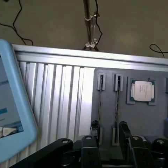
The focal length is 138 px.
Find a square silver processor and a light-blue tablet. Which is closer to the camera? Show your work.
Square silver processor: pixel (141, 90), depth ~ 28.8 cm
Light-blue tablet: pixel (2, 101), depth ~ 26.2 cm
Comparison: 26.2 < 28.8
Closer: light-blue tablet
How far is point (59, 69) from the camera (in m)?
0.306
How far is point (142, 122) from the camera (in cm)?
29.9
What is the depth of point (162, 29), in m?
1.167
